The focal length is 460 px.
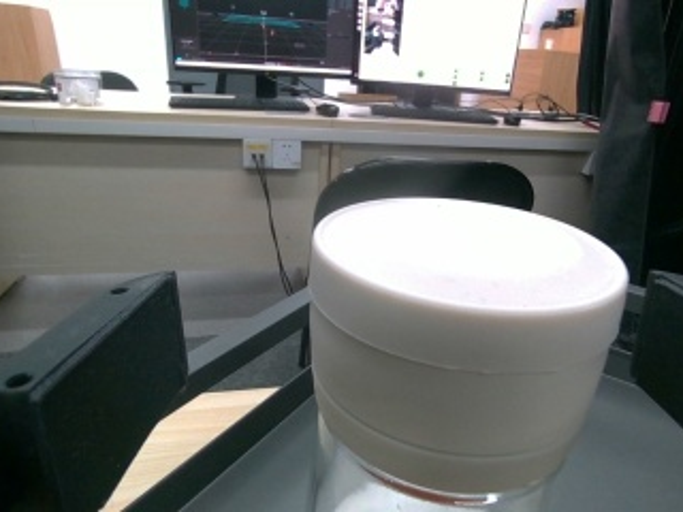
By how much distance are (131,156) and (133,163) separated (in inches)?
0.75

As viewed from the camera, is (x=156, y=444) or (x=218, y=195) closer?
(x=156, y=444)

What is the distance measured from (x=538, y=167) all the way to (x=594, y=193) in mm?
249

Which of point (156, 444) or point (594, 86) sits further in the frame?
point (594, 86)

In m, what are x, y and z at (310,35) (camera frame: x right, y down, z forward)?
(-0.106, -0.763, 1.604)

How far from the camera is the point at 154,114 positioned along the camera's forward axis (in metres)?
1.343

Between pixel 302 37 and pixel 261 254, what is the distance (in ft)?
2.504

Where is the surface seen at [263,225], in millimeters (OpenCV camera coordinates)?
(-254, -102, 1535)

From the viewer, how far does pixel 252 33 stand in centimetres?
157.6

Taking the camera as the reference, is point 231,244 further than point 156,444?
Yes

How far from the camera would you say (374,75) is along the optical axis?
166.8cm

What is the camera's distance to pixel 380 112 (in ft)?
5.253

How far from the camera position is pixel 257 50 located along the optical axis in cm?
160.0

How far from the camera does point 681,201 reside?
126.1 cm

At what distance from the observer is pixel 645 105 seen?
1212 mm

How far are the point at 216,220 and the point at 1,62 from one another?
2716 mm

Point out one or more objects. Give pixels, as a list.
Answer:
- jar [464,321]

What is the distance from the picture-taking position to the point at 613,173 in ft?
4.249
